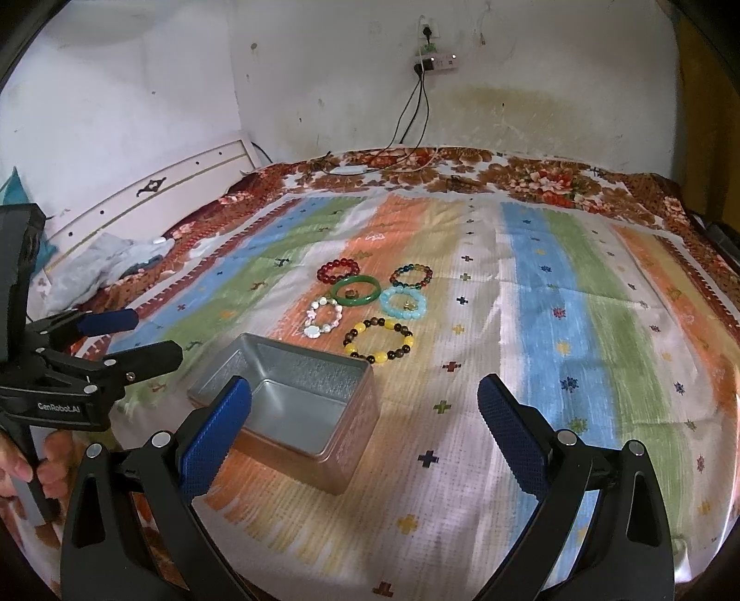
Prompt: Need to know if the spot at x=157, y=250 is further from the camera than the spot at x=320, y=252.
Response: Yes.

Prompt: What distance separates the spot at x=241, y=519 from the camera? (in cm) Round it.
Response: 16 centimeters.

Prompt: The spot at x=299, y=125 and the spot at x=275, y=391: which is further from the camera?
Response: The spot at x=299, y=125.

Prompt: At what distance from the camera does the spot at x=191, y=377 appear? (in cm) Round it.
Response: 30 centimeters.

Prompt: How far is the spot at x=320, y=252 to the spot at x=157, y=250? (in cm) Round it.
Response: 54 centimeters.

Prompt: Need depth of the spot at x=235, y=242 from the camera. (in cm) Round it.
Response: 65 centimeters.

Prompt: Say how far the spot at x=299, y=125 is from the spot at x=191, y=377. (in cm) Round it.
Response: 122 centimeters.

